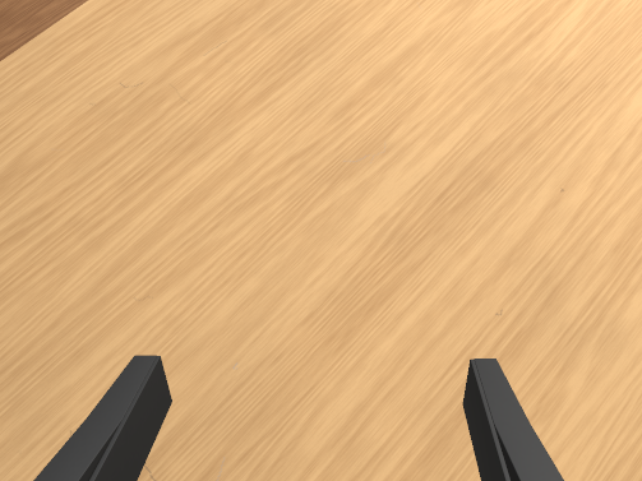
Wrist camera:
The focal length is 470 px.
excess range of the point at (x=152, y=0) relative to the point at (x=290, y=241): 51mm
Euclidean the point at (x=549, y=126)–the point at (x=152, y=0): 212mm
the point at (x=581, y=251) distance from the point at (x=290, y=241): 125mm
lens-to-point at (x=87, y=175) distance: 223mm
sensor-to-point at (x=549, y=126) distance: 216mm
